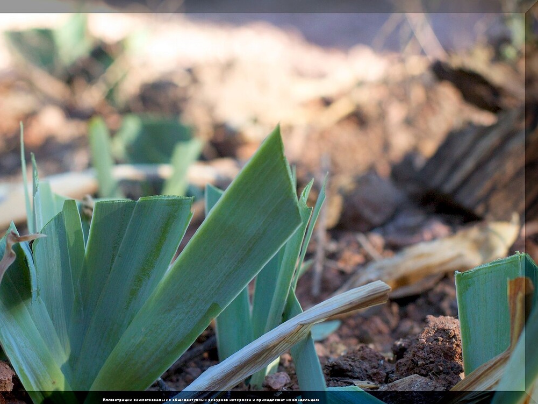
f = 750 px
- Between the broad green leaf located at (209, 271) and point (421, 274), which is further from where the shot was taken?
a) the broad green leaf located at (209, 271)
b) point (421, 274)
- b
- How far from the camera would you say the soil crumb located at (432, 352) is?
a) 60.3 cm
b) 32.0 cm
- b
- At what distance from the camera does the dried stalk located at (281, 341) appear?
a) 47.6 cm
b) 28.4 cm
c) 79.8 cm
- b
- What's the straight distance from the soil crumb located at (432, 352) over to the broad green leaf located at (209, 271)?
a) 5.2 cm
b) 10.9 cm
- b
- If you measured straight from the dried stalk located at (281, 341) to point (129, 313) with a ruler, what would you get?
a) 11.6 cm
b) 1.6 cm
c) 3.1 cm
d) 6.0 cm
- d
